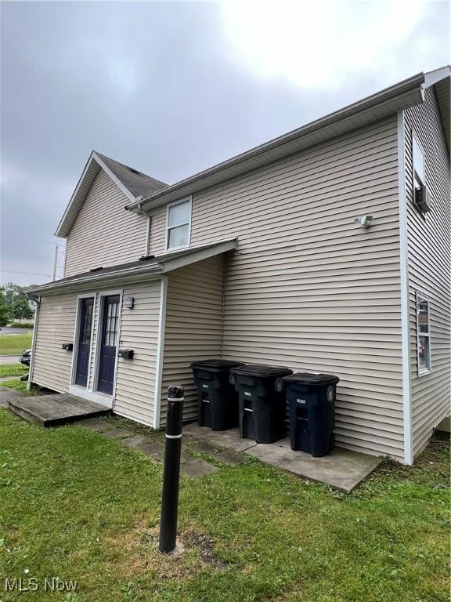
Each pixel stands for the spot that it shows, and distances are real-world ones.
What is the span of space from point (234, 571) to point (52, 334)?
28.7 feet

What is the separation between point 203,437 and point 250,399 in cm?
101

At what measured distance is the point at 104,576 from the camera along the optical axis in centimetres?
212

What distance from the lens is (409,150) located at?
4.89 meters

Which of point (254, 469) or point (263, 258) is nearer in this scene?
point (254, 469)

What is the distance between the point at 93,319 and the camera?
24.6 feet

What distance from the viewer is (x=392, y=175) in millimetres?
4660

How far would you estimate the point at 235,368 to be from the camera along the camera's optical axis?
5391 mm

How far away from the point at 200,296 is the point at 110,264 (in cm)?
478

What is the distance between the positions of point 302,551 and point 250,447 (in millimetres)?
2337

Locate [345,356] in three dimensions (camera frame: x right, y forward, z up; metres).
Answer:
(1.86, 4.89, -0.85)

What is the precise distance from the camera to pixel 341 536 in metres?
2.58

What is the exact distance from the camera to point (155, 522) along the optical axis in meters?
2.75

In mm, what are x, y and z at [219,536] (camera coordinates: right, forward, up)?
(-48, 2572, -1915)

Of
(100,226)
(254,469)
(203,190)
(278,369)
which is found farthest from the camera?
(100,226)

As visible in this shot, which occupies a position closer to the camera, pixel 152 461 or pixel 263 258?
pixel 152 461

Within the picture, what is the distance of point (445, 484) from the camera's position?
3656mm

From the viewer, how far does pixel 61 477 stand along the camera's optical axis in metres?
3.61

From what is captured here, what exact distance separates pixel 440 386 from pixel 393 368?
2944 mm

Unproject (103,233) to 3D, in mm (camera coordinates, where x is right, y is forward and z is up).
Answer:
(-4035, 10477, 2219)

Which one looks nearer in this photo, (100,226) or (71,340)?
(71,340)

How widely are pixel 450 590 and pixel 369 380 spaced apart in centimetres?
271

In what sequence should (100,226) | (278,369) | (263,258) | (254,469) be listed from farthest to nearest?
(100,226), (263,258), (278,369), (254,469)
